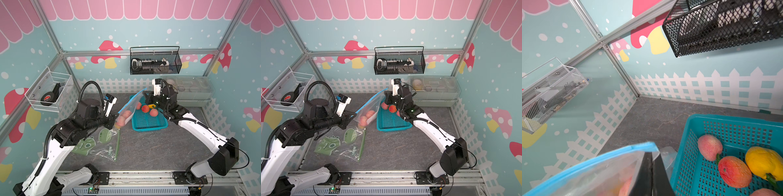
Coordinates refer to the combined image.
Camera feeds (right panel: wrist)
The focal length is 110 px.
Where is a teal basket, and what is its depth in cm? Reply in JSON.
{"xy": [735, 118], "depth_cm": 32.8}
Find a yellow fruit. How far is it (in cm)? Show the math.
Location: (767, 163)
Endpoints: (759, 176), (776, 152)
Span in the image = √((776 − 759)² + (176 − 152)²) = 29 px
Actual span ≈ 7.1 cm
Distance = focal length × actual span ÷ span in the image = 110 × 7.1 ÷ 29 = 26.9 cm
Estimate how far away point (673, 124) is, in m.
0.54
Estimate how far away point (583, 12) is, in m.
0.56
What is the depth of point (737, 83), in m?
0.43
